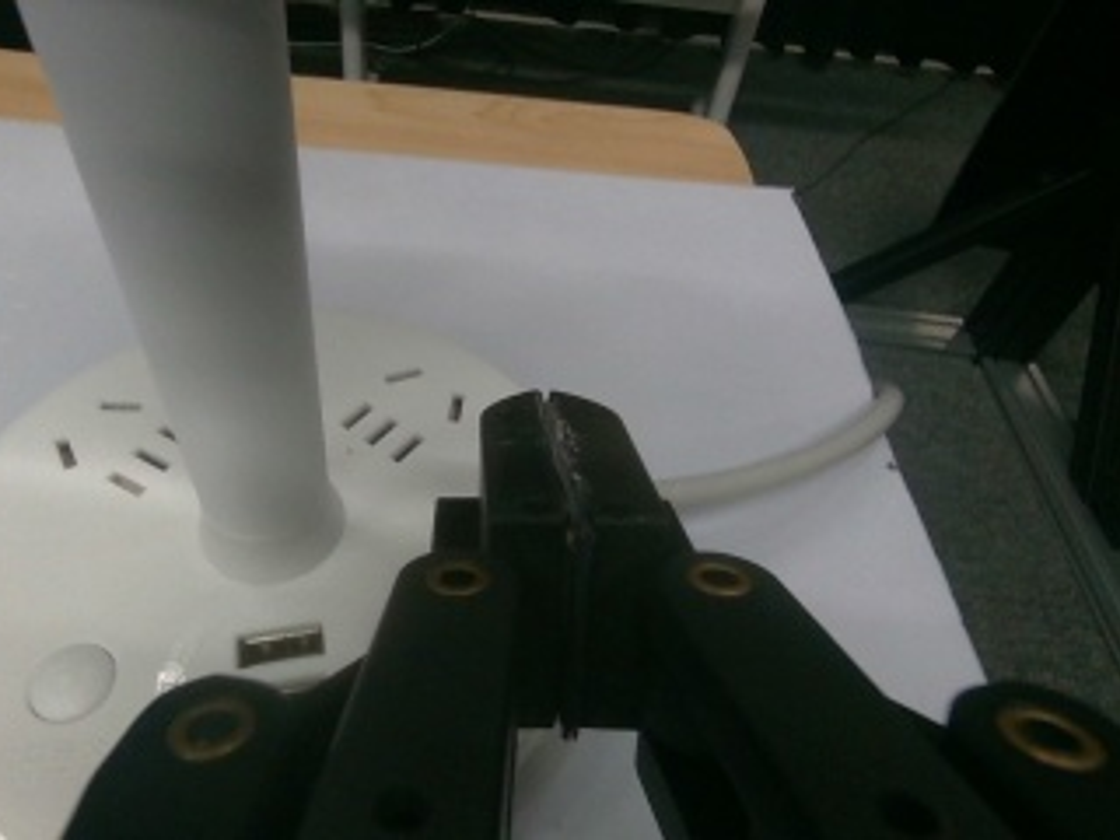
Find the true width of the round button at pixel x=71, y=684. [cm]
Something like 1.2 cm.

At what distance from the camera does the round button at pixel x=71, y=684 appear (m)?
It's 0.113 m away.

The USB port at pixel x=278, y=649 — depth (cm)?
Looks like 11.9 cm.

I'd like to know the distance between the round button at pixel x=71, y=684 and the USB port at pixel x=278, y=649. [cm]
The distance is about 3.0 cm.

